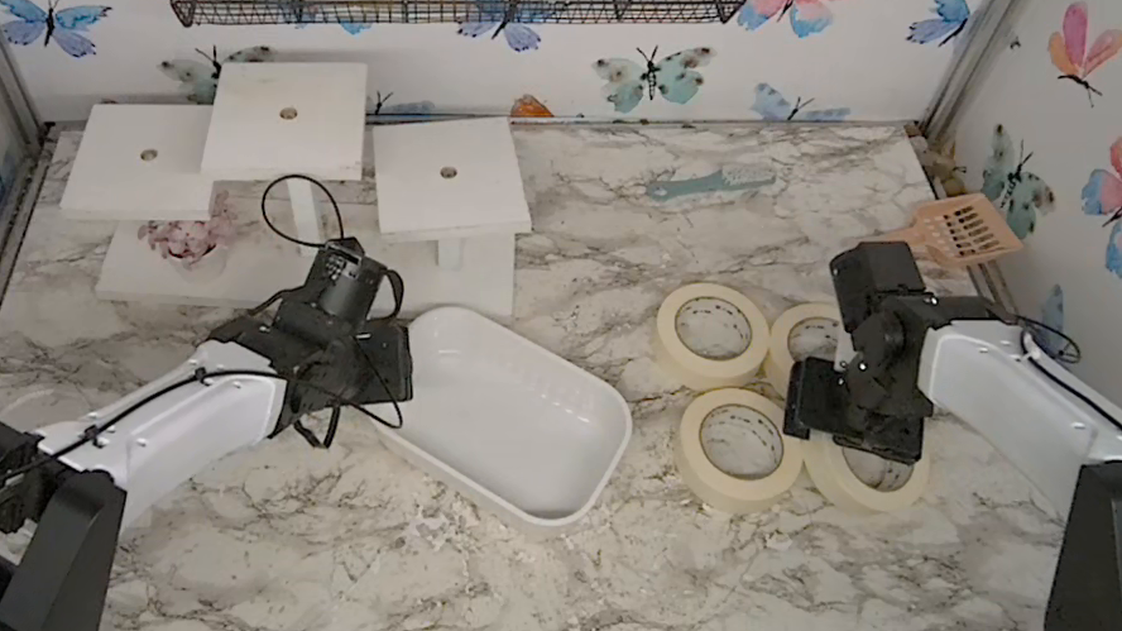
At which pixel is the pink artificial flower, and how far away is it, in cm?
(183, 239), 98.8 cm
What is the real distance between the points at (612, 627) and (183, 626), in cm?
38.2
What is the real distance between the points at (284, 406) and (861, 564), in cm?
57.9
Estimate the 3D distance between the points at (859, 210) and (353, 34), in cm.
65.5
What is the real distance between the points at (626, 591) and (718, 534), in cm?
10.9
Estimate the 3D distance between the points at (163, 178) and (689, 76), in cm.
66.5
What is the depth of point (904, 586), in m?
0.867
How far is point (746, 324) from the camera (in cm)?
101.3
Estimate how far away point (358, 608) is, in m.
0.855
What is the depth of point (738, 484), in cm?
90.3
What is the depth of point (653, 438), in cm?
96.0
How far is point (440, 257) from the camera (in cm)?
106.6
